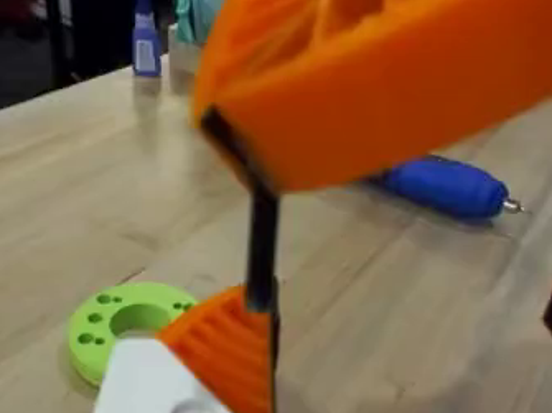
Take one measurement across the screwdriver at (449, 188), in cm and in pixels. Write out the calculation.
Actual size ≈ 4.8 cm
Edge pixels: (441, 212), (459, 161)
Size in the image = √((459 - 441)² + (212 - 161)²) = 54 px
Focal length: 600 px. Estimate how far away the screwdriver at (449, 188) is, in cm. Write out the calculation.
Distance = focal length · actual size / size in the image = 600 · 4.8 / 54 = 53.3 cm
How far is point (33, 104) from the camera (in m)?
0.69
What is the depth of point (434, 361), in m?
0.41
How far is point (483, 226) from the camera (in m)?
0.55
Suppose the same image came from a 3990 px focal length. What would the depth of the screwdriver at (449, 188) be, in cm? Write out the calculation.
Distance = focal length · actual size / size in the image = 3990 · 4.8 / 54 = 354.7 cm
